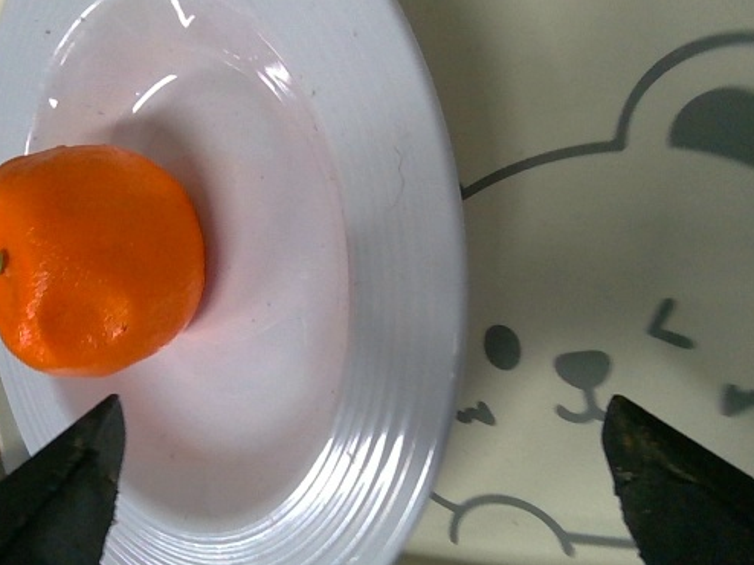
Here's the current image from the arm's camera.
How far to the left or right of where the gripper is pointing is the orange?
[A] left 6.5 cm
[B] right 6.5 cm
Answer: A
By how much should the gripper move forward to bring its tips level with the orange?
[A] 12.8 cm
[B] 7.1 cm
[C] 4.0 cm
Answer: B
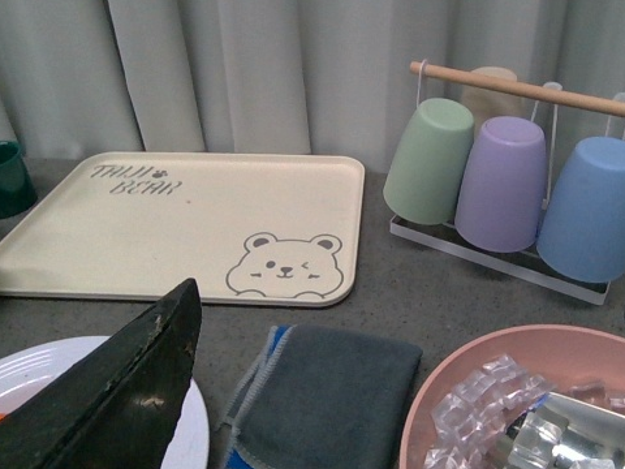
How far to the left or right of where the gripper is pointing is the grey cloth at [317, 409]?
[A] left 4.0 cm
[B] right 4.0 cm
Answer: A
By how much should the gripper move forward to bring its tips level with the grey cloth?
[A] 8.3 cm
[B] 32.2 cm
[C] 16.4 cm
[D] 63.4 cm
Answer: C
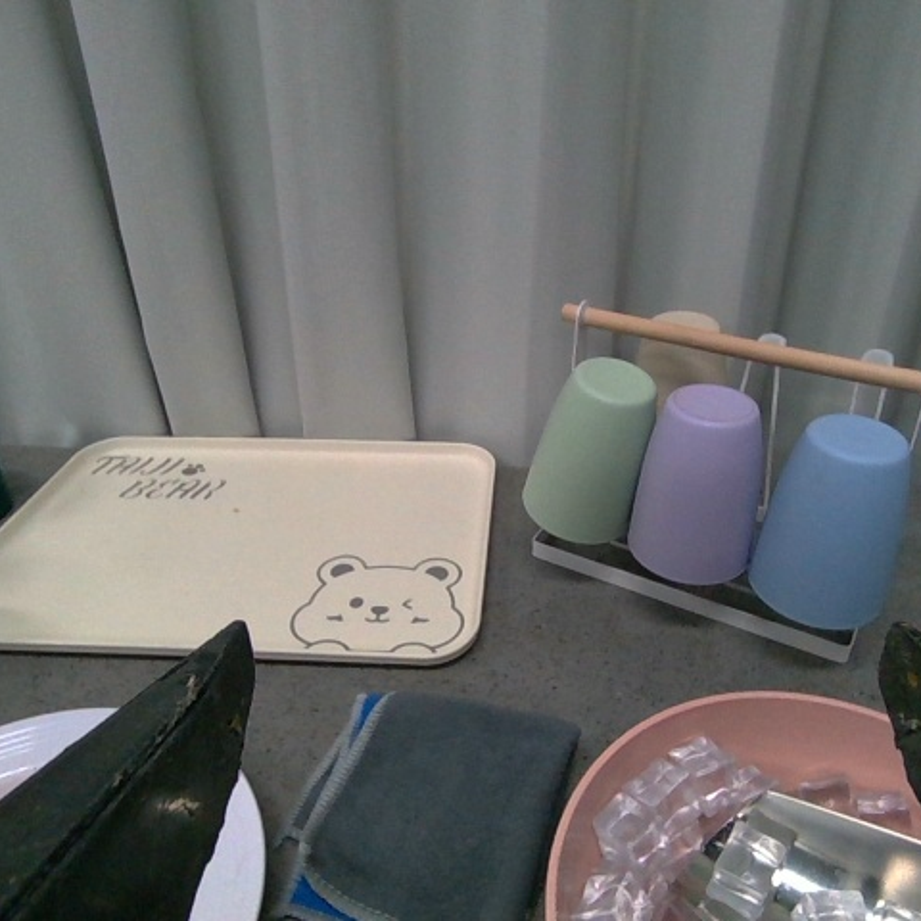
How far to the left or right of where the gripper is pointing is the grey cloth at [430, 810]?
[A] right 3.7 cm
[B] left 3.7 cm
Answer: B
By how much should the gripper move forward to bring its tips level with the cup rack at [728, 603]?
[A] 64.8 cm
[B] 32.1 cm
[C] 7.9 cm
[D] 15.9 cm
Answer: B
